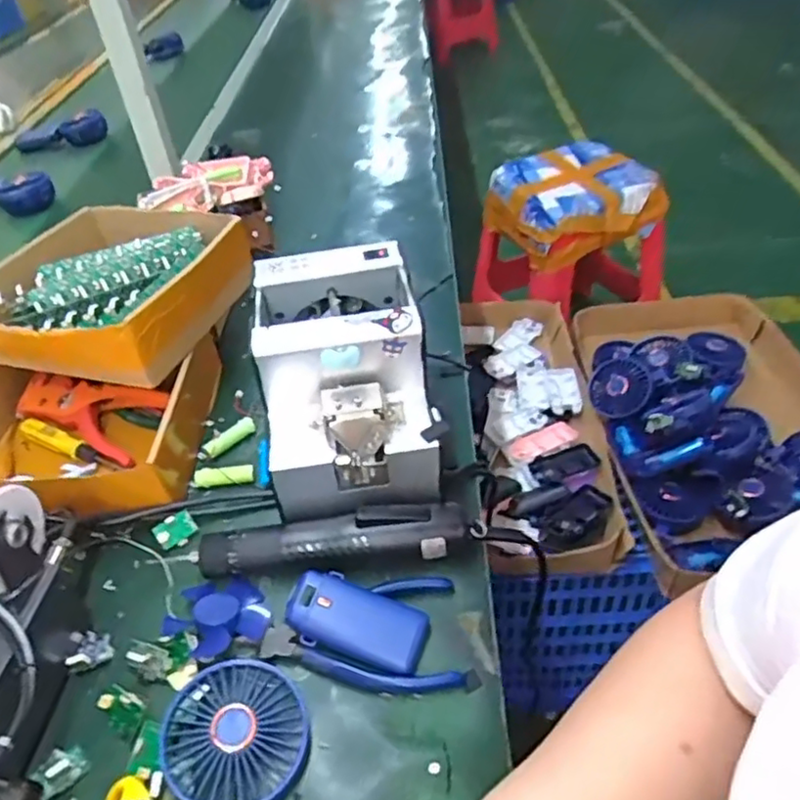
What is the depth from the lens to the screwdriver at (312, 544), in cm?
47.8
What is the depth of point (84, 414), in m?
0.618
